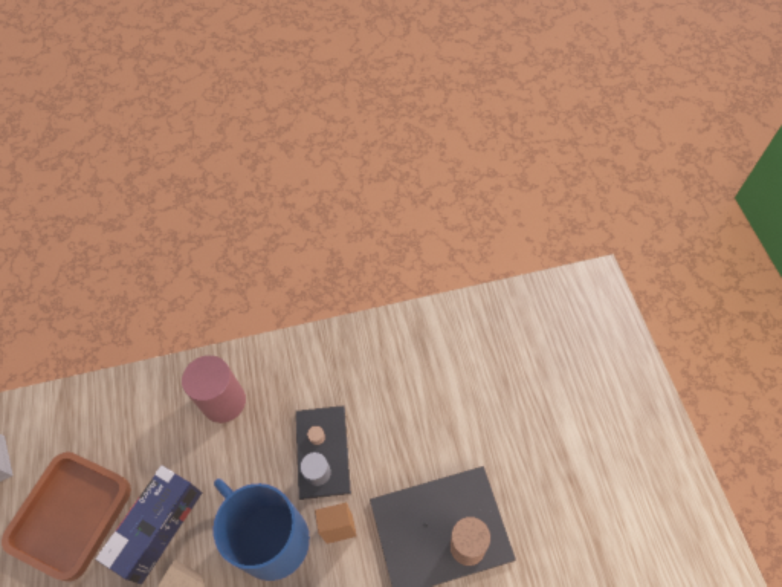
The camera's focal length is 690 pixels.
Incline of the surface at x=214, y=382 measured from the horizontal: 0°
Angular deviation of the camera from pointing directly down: 29°
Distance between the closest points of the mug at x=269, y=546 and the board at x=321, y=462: 1.2 centimetres
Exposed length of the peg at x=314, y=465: 3.1 centimetres
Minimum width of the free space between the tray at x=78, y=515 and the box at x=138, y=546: 2.6 centimetres
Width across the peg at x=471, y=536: 3.9 centimetres
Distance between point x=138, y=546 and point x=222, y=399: 17.5 centimetres
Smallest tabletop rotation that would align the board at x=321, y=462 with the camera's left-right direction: 84°
